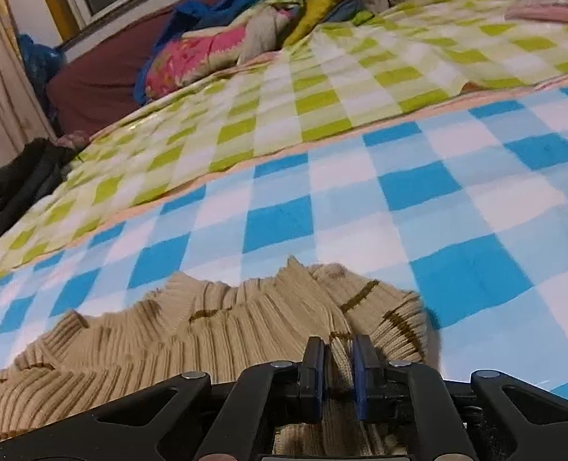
Between point (x=252, y=214) and point (x=151, y=71), what's closest to the camera? -> point (x=252, y=214)
Point (x=527, y=67) further away than point (x=298, y=400)? (Y/N) -> Y
What's the distance from my viewpoint to point (x=462, y=9)? No need to be exact. -> 73 cm
Which has more distance from the camera: point (x=144, y=9) or point (x=442, y=413)? -> point (x=144, y=9)
how far away is point (x=252, y=214) from point (x=462, y=9)
No need to be exact. -> 74 cm
distance point (x=144, y=9) and point (x=151, y=71)
No need to be exact. -> 50 cm
